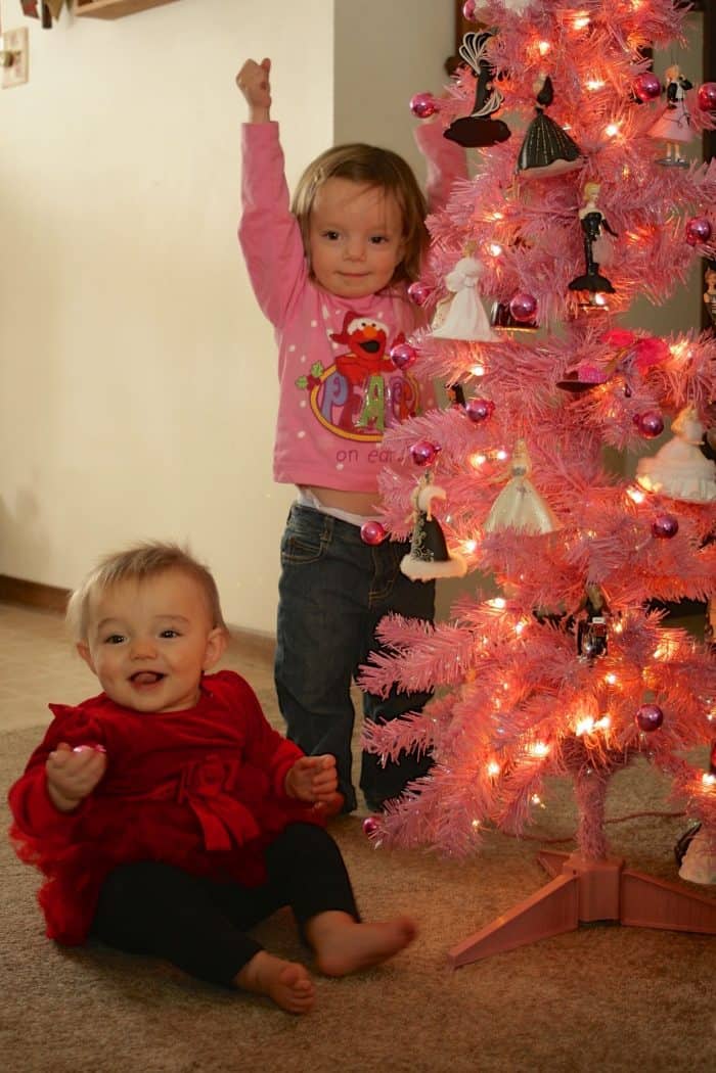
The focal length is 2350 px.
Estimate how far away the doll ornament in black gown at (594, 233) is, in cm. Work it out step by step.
Opposite edges: (597, 184), (582, 294)
Actual size ≈ 10.3 cm
Size in the image = √((597 - 582)² + (294 - 184)²) = 111 px
Distance = focal length · actual size / size in the image = 2350 · 10.3 / 111 = 218.1 cm
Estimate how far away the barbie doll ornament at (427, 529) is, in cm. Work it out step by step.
Opposite edges: (425, 476), (458, 578)
Actual size ≈ 10.2 cm
Size in the image = √((458 - 425)² + (578 - 476)²) = 107 px
Distance = focal length · actual size / size in the image = 2350 · 10.2 / 107 = 224.0 cm
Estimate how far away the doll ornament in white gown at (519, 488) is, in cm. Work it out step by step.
Opposite edges: (521, 440), (521, 534)
Actual size ≈ 8.6 cm
Size in the image = 534 - 440 = 94 px
Distance = focal length · actual size / size in the image = 2350 · 8.6 / 94 = 215.0 cm
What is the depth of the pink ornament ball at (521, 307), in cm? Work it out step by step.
Opposite edges: (523, 292), (523, 324)
Actual size ≈ 3.0 cm
Size in the image = 324 - 292 = 32 px
Distance = focal length · actual size / size in the image = 2350 · 3.0 / 32 = 220.3 cm
